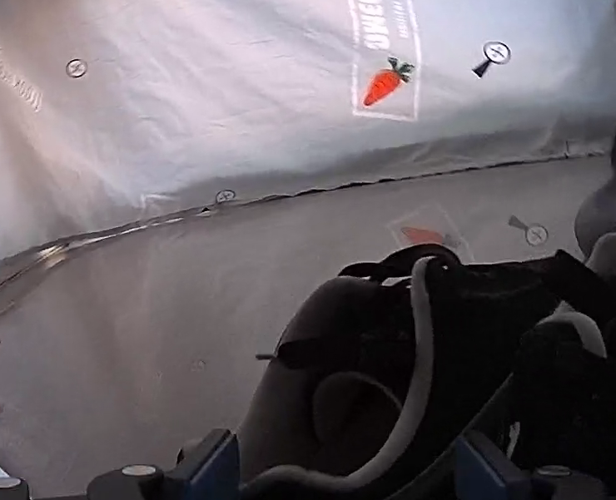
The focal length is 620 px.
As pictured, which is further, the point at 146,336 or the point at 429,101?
the point at 429,101

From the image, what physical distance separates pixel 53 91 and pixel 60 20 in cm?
10.8

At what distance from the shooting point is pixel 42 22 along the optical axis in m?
0.836

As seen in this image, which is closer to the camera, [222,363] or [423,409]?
[423,409]

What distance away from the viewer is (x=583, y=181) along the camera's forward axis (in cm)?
50.8

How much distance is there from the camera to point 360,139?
29.61 inches

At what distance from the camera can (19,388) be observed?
480 mm

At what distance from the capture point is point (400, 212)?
1.907ft

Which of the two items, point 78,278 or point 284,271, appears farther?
point 78,278

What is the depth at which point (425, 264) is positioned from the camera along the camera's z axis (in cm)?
18.8

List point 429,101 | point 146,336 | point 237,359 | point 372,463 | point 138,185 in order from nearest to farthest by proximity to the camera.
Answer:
point 372,463 < point 237,359 < point 146,336 < point 429,101 < point 138,185

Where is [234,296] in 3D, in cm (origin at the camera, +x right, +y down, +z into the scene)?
(-6.2, 3.8, 51.7)

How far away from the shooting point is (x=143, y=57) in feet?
2.715

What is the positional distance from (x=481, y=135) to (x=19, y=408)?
0.542 meters

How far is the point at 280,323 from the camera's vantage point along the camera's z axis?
1.432 ft

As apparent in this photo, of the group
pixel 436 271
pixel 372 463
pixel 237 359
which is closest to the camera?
pixel 372 463

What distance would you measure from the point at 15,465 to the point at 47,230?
0.667 m

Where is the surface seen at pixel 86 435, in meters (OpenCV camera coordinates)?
(-0.144, 0.117, 0.370)

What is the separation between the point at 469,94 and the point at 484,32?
0.254ft

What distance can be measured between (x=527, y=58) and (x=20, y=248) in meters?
0.791

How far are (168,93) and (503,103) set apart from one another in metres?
0.450

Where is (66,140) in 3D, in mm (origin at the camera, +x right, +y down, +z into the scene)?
(-370, -171, 893)

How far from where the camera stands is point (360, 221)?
1.942ft
